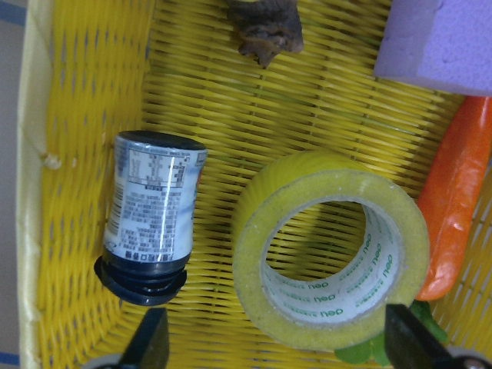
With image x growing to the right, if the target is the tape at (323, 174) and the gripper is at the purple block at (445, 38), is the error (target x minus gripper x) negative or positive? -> negative
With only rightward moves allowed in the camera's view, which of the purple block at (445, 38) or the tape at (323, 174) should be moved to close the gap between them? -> the tape
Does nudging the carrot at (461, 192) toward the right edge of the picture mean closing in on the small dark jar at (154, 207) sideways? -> no
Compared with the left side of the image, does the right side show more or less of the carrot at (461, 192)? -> more
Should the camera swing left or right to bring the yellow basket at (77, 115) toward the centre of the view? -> left
